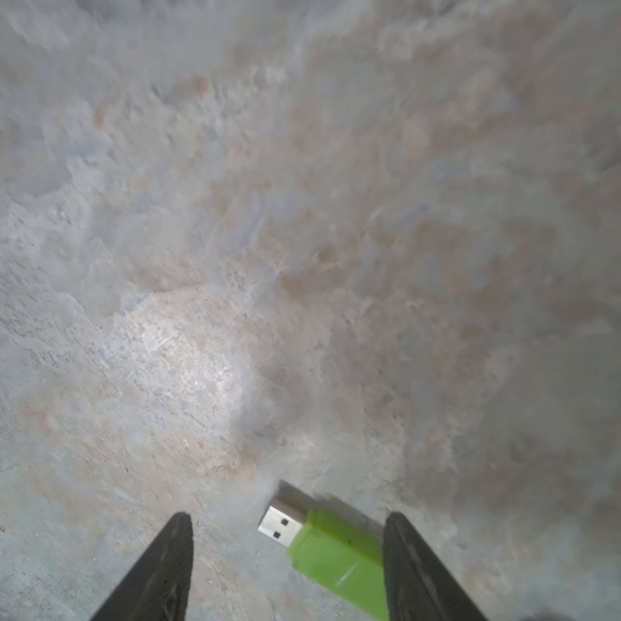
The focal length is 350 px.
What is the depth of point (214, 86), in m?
0.085
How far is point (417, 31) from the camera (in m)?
0.073
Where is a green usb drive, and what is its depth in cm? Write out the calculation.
Position in the image: (336, 555)
Opposite edges: (317, 582), (350, 525)
Size in the image = sqrt((350 - 317)**2 + (582 - 525)**2) = 66 px
True size ~ 2.1 cm
Distance = focal length * true size / size in the image = 350 * 2.1 / 66 = 11.1 cm
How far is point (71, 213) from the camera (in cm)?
10.4
